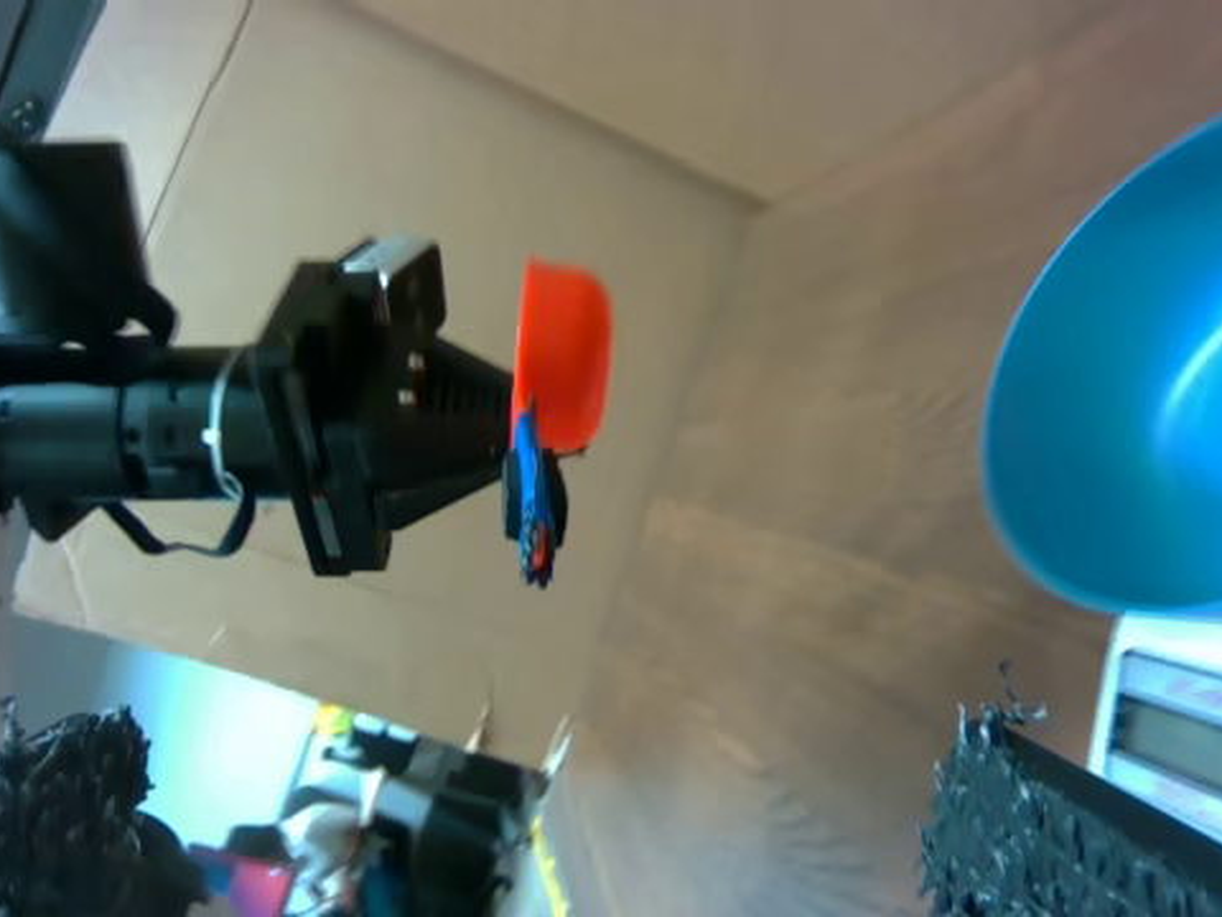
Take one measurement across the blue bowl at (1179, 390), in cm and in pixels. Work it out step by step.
Actual size: about 15.9 cm
Edges: (1176, 143), (1176, 612)
Size in pixels = 612 - 143 = 469 px
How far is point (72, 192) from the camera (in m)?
0.26
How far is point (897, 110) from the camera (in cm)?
68.7
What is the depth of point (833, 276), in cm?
74.0
